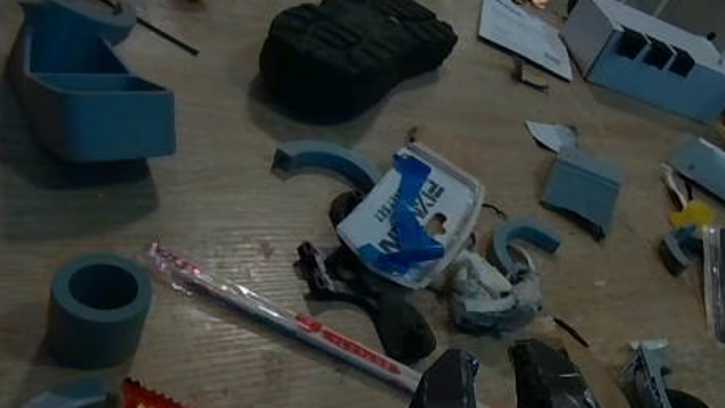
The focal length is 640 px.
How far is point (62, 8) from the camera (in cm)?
27.8
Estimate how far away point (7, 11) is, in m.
0.32
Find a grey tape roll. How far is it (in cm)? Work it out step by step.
Location: (100, 292)
Endpoints: (94, 367), (103, 254)
Size in the image = √((103 − 94)² + (367 − 254)²) = 113 px
Real size ≈ 3.6 cm
Depth = focal length × real size / size in the image = 640 × 3.6 / 113 = 20.4 cm
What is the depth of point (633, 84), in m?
0.63
